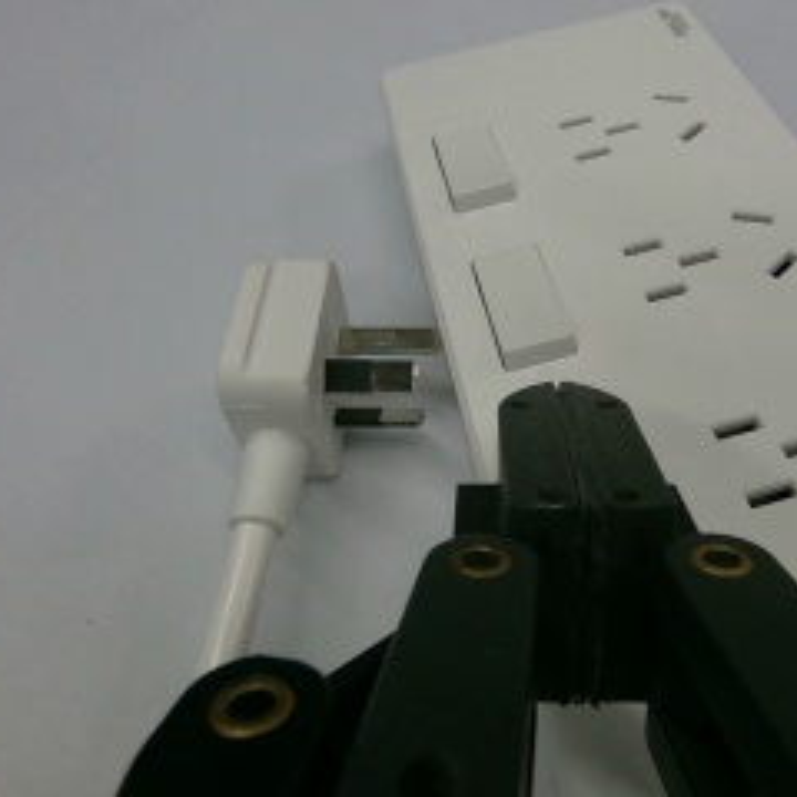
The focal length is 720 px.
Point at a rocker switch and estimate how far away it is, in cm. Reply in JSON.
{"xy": [526, 307], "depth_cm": 13.6}
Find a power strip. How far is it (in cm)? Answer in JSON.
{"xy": [788, 333], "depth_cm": 12.8}
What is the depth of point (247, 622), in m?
0.117
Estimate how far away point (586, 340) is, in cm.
13.2
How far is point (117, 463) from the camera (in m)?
0.160
